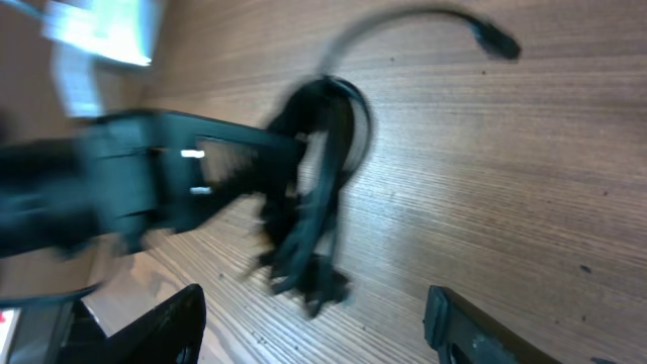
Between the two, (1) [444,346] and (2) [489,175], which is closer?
(1) [444,346]

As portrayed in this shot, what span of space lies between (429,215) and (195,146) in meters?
0.226

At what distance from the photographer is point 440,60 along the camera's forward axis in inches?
13.32

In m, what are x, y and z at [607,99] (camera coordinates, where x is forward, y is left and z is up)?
(0.247, -0.219, 0.062)

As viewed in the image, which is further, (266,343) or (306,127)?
(266,343)

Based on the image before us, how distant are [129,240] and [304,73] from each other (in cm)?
36.4

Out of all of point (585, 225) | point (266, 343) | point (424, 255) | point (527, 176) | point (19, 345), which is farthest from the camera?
point (19, 345)

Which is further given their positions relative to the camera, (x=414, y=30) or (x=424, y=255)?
(x=414, y=30)

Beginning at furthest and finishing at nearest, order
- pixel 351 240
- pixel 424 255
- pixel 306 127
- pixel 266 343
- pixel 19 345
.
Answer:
pixel 19 345
pixel 266 343
pixel 351 240
pixel 424 255
pixel 306 127

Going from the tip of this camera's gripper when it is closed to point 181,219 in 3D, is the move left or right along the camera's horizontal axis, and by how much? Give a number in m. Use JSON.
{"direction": "left", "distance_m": 0.073}

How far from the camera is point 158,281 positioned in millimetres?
589

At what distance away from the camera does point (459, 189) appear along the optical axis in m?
0.301

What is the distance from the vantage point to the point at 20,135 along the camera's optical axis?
66.9 centimetres

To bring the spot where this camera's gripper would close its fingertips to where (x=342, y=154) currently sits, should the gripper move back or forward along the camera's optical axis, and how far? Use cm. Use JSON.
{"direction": "forward", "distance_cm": 7.8}

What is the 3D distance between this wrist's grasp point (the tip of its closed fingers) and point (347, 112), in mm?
108

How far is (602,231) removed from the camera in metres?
0.234

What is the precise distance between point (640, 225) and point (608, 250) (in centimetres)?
2.5

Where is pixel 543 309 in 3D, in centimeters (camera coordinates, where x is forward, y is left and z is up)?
(24.6, -16.9, -9.7)

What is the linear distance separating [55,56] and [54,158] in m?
0.724

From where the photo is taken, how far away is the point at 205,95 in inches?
24.24

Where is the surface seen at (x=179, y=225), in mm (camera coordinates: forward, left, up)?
(174, 75, -24)

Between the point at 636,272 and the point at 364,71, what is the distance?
0.308 metres

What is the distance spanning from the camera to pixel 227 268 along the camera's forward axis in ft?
1.568

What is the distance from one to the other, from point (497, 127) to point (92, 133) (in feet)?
0.984

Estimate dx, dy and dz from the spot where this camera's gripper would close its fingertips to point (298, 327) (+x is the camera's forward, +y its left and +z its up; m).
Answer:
(0.286, 0.025, -0.135)

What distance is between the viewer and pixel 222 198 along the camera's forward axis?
7.32 inches

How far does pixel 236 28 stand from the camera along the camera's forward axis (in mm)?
599
